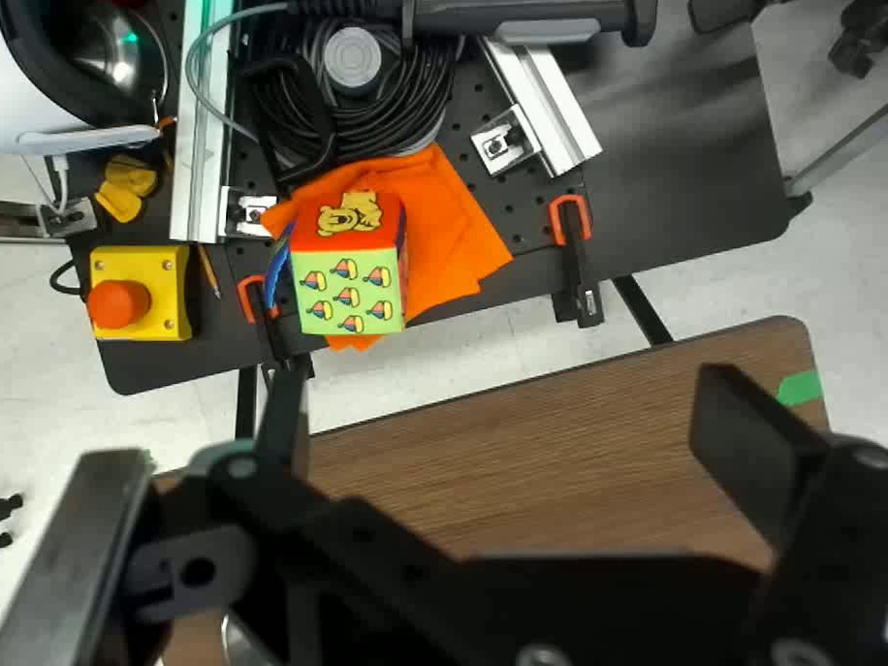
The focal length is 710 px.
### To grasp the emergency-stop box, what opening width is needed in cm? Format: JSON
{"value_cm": 7.7}

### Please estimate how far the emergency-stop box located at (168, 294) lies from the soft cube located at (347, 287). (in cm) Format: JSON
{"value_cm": 16.4}

